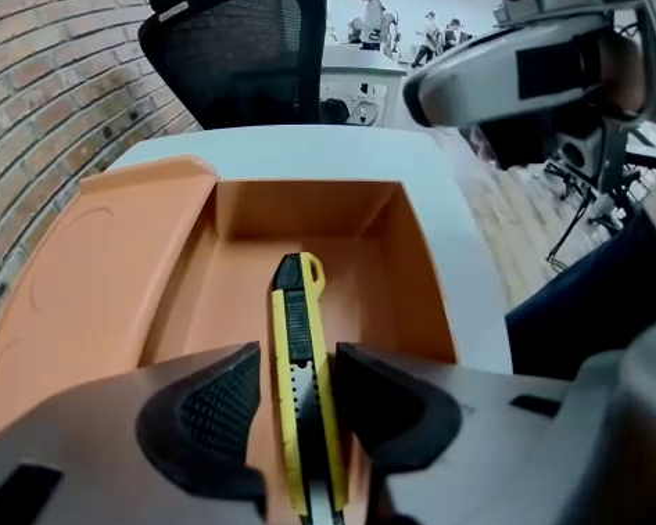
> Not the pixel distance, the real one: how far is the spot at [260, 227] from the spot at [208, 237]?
4.0 cm
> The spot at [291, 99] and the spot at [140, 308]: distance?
50.5 cm
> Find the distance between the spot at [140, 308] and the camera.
6.8 cm
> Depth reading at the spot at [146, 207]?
9.6 cm
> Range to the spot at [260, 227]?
15.3 cm
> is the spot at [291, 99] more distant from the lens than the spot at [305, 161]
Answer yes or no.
Yes
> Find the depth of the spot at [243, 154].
25.5 cm
